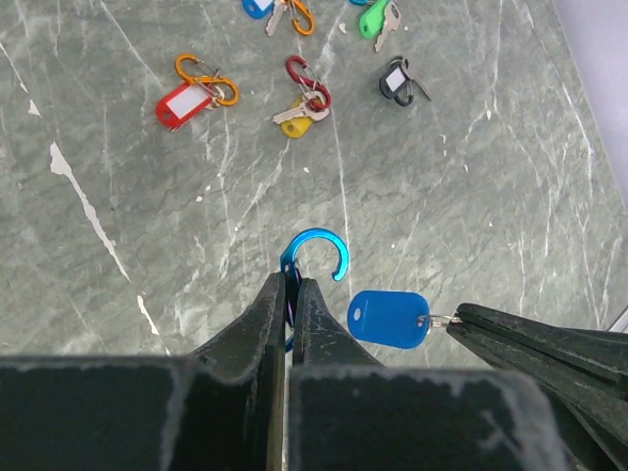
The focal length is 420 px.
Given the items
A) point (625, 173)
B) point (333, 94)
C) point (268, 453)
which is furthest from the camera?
point (625, 173)

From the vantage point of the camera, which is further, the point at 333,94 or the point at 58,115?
the point at 333,94

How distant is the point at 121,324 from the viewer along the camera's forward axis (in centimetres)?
27.9

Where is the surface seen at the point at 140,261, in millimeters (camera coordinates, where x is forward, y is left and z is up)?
(288, 120, -18)

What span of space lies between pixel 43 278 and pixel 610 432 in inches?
11.54

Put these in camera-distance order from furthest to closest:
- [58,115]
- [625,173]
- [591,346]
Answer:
1. [625,173]
2. [58,115]
3. [591,346]

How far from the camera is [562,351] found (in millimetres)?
124

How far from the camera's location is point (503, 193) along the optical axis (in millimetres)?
463

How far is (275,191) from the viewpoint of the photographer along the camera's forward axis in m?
0.34

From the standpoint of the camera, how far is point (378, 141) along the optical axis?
389 mm

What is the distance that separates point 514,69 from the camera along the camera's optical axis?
0.49m

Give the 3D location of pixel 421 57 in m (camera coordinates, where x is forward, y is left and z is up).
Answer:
(0.422, -0.109, 0.181)

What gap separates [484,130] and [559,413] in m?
0.37

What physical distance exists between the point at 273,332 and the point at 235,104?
0.889 ft

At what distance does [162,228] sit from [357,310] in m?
0.18

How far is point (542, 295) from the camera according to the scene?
481 millimetres

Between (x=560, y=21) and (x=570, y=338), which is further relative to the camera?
(x=560, y=21)

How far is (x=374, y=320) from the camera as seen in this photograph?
169mm

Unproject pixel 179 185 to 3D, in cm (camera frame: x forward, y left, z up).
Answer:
(30.3, 9.7, 3.6)

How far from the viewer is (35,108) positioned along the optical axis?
265mm

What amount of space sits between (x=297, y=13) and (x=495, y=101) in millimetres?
248

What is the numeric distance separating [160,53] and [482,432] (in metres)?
0.33
